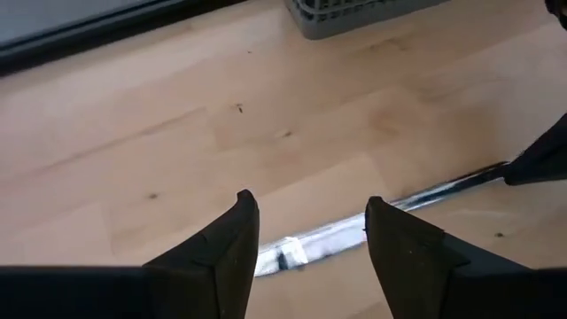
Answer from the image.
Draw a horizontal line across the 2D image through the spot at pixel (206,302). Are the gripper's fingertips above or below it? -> above
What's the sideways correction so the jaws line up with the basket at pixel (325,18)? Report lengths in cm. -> 2.4 centimetres right
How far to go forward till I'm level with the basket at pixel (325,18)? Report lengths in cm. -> ~18.4 centimetres
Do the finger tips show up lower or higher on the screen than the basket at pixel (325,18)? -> lower
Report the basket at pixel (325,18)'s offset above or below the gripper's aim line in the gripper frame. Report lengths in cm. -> 8.9 centimetres up
